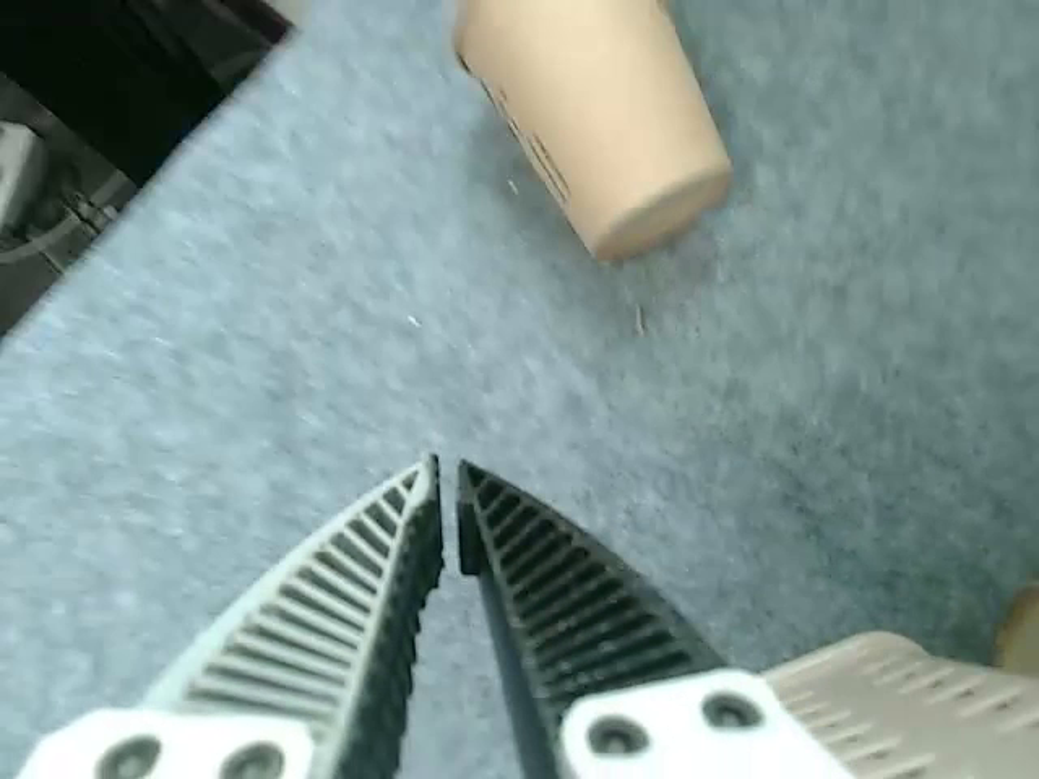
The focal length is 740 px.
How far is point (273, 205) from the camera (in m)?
0.293
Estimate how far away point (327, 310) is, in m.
0.279
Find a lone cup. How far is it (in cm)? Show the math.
Pixel: (593, 112)
Endpoints: (517, 141), (686, 57)
Size in pixels = √((686 - 517)² + (141 - 57)²) = 189 px
True size ≈ 5.7 cm
Depth = focal length × true size / size in pixels = 740 × 5.7 / 189 = 22.3 cm
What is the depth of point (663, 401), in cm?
25.5
